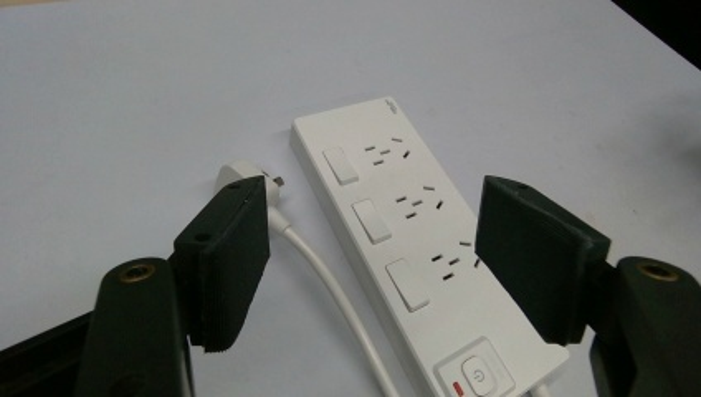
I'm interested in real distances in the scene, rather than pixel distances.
measured distance the spot at (571, 106) to the spot at (549, 106): 0.03 m.
measured distance the spot at (672, 90) to the spot at (139, 227): 0.56 m.
measured distance the spot at (319, 293) to the spot at (318, 210): 0.06 m.
farther target (the spot at (139, 227), the spot at (672, 90)): The spot at (672, 90).
the spot at (571, 106) z distance from camera: 0.36 m.
the spot at (318, 210) camera range: 0.25 m.
